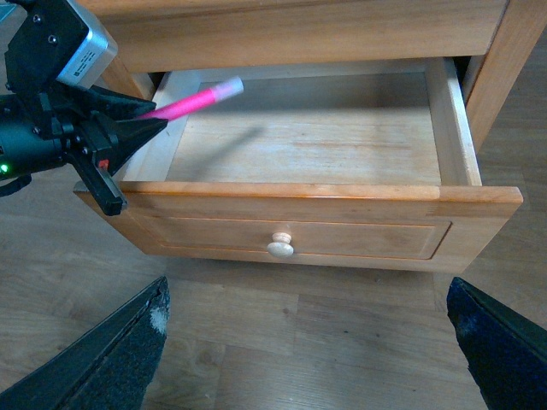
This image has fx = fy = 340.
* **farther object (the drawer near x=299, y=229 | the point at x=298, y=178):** point at x=298, y=178
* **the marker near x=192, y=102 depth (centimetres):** 30.8
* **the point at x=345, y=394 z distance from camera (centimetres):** 54.2
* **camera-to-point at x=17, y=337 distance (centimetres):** 68.2
